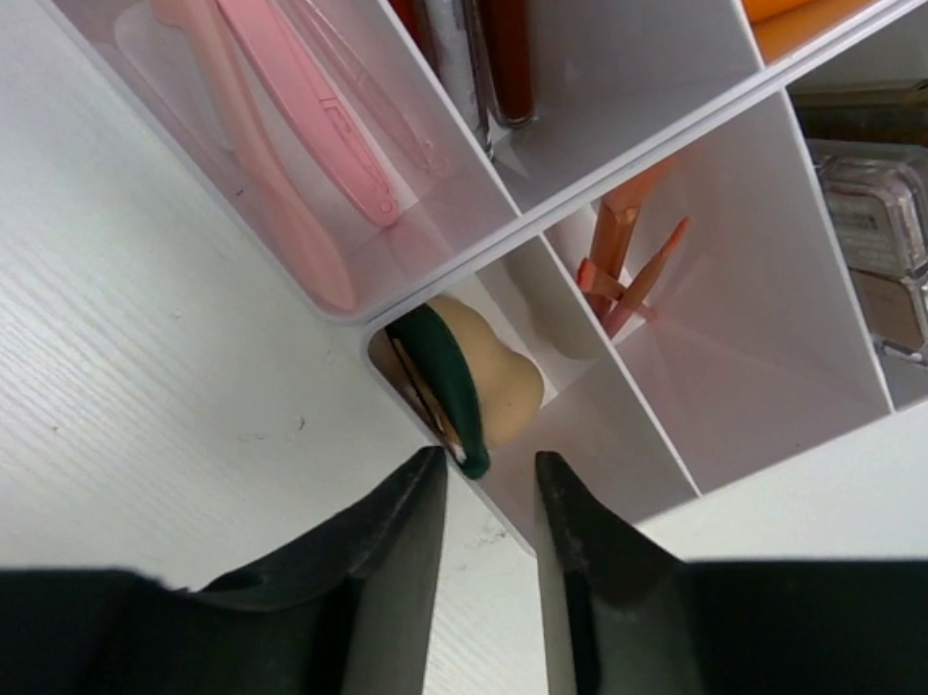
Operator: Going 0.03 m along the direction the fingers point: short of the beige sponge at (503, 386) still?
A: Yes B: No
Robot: A
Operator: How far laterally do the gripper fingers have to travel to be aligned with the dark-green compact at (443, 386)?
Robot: Left: 0.012 m.
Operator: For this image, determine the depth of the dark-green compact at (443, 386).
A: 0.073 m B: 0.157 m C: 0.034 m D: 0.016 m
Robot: B
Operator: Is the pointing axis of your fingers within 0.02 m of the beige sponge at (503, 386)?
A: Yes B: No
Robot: B
